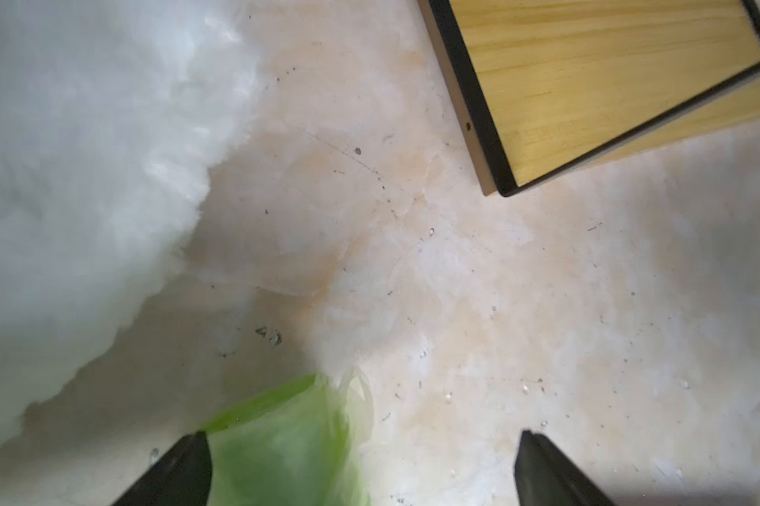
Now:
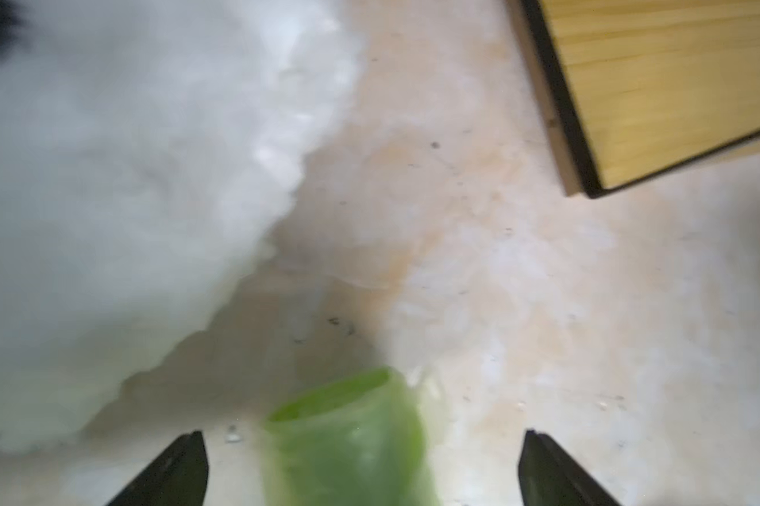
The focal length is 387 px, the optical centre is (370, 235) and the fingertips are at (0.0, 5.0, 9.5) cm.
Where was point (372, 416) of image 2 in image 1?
[295, 421]
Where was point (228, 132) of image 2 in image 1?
[112, 149]
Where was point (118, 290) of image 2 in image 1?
out of view
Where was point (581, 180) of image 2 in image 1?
[494, 179]
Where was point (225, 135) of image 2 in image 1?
[108, 151]
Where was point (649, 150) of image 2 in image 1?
[556, 149]
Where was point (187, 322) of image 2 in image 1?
[84, 347]
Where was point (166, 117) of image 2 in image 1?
[36, 137]
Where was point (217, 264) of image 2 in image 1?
[111, 284]
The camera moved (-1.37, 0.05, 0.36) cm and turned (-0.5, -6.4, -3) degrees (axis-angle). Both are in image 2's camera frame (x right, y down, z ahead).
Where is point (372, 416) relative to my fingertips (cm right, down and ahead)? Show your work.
Same point in image 1: (295, 421)
Lens distortion: small
With the camera's turn undone = (295, 421) rotated by (0.5, 6.4, 3) degrees = (330, 411)
Disparity in x = 330 − 372 = -42 px
Pixels from centre = 330 − 370 = -40 px
Depth = (focal length × move right − pixels from centre × move ahead) / disparity = (387 × (-1.37) − (-40) × 0.36) / (-42) = (-530.19 − (-14.4)) / (-42) = -515.79 / (-42) = 12.3 cm
Right of the camera ≈ 0.0 cm
Down from the camera ≈ 5.4 cm
Offset = (right, down, depth) − fingertips = (0.0, 5.4, 12.3) − (0.0, 5.0, 9.5) = (0.0, 0.4, 2.8) cm
If I closed now, would that point be between the fingertips? no
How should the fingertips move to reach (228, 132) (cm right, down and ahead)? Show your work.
Same point in image 1: (112, 149)
Lens distortion: small
With the camera's turn undone = (112, 149) rotated by (0.5, 6.4, 3) degrees = (174, 140)
Disparity in x = 174 − 228 = -54 px
Pixels from centre = 174 − 370 = -196 px
Depth = (focal length × move right − pixels from centre × move ahead) / disparity = (387 × (-1.37) − (-196) × 0.36) / (-54) = (-530.19 − (-70.56)) / (-54) = -459.63 / (-54) = 8.5 cm
Right of the camera ≈ -3.1 cm
Down from the camera ≈ -2.1 cm
Offset = (right, down, depth) − fingertips = (-3.1, -2.1, 8.5) − (0.0, 5.0, 9.5) = (-3.1, -7.1, -1.0) cm
If I closed now, would that point be between the fingertips? no
